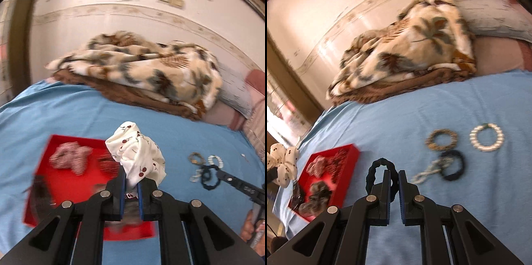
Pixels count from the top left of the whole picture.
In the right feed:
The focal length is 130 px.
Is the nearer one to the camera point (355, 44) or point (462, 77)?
point (462, 77)

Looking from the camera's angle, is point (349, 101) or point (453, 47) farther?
point (349, 101)

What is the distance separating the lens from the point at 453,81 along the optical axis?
1.305ft

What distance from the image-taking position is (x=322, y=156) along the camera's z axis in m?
0.376

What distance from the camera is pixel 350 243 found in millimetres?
36

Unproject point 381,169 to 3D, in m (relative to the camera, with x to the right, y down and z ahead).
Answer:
(-0.036, 0.078, 0.252)

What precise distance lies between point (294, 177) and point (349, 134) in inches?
11.45

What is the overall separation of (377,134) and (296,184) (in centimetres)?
31.8

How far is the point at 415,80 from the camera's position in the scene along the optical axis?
1.434 feet

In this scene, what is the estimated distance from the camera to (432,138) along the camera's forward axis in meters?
0.256

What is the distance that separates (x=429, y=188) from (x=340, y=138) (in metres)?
0.382

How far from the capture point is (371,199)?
72 millimetres

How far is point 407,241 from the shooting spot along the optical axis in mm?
130

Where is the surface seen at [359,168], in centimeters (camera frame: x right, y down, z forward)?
(-9.6, 8.8, 28.5)

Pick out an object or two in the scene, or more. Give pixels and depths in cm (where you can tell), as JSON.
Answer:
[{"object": "white pearl bracelet", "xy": [487, 138]}, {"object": "cherry scrunchie", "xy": [280, 163]}, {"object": "red tray", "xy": [352, 161], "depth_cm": 29.2}, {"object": "brown beaded bracelet", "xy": [441, 139]}, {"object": "pale chain", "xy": [430, 171]}, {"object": "dark hair tie", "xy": [379, 173]}]

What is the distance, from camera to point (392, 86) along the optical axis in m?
0.482

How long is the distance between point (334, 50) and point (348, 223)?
1.081m

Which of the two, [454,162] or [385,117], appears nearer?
[454,162]
